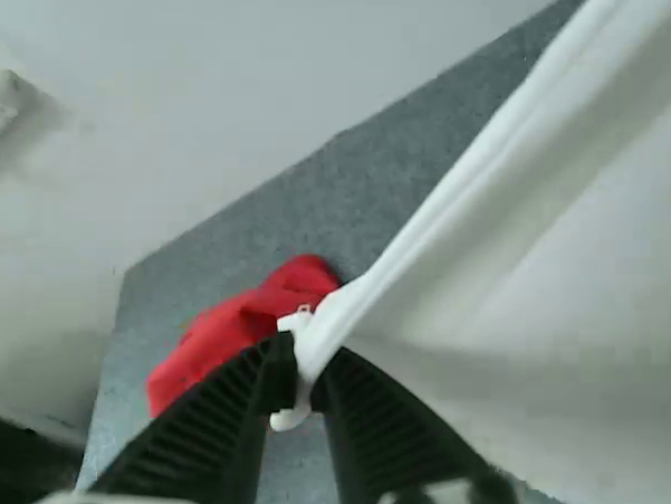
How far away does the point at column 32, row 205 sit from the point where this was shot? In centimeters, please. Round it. 63 cm
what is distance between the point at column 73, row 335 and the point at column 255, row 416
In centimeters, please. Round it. 86 cm
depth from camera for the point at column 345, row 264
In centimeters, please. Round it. 48 cm
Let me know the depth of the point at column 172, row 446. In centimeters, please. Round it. 9 cm
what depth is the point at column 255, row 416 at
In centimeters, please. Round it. 10 cm
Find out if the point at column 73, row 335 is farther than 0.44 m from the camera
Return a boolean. true
